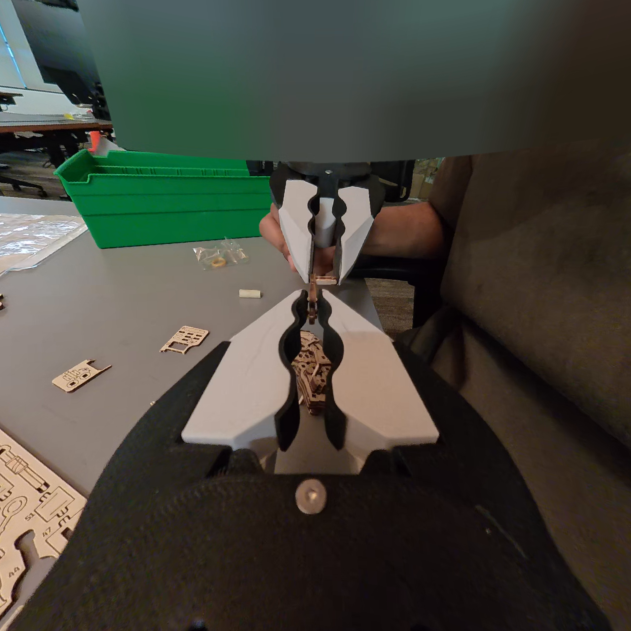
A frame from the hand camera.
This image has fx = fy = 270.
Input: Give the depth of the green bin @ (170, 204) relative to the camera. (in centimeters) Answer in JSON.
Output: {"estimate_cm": 39.1}
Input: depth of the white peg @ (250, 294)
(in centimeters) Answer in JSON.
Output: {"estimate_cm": 32.4}
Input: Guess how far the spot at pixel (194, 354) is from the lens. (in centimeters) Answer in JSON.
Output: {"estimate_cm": 24.7}
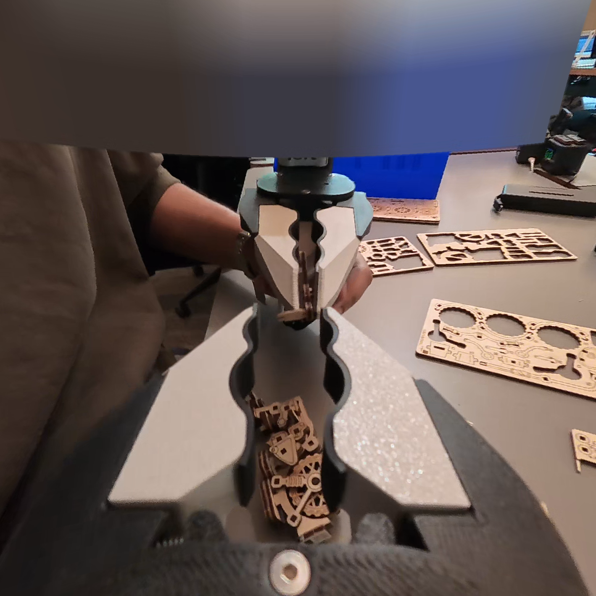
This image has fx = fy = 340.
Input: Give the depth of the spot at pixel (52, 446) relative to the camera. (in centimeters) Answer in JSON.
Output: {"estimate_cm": 17.8}
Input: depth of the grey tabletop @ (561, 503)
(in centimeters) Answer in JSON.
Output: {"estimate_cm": 18.3}
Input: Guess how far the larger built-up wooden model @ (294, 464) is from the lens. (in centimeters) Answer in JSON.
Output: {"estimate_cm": 18.1}
